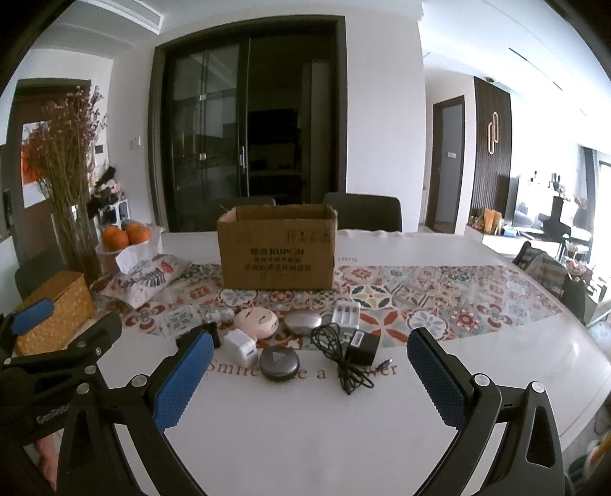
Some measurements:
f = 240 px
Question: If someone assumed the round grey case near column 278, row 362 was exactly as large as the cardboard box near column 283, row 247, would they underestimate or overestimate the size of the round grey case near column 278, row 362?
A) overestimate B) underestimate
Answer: A) overestimate

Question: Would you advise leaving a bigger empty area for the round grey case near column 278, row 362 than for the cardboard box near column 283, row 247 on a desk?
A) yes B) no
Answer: B) no

